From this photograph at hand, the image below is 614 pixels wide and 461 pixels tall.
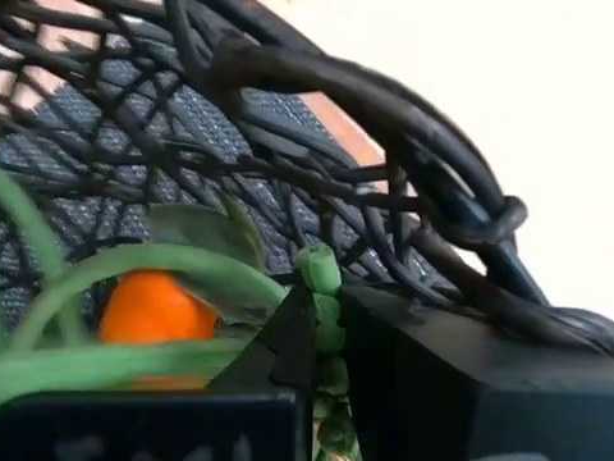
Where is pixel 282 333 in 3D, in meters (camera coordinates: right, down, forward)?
(-0.005, 0.019, 0.075)

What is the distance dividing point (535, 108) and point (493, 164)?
35 millimetres

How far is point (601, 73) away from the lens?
0.663 ft

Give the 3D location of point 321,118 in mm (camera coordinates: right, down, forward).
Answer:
(7, -56, 207)

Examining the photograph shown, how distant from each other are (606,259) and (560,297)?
27 mm

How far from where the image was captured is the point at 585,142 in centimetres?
19.7

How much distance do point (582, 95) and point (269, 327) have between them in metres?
0.200

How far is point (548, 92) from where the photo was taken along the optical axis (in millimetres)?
202

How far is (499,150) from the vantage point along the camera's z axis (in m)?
0.198

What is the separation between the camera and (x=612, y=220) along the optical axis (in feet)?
0.625

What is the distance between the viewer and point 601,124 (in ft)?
0.649

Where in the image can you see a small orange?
(154, 314)

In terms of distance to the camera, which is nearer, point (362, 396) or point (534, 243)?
point (362, 396)

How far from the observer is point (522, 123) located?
0.655 ft

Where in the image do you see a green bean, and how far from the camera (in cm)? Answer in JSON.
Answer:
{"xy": [320, 269], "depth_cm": 10.0}

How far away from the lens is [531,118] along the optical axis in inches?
7.87

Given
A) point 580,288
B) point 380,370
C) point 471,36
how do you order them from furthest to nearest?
1. point 471,36
2. point 580,288
3. point 380,370

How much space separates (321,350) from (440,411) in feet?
0.169
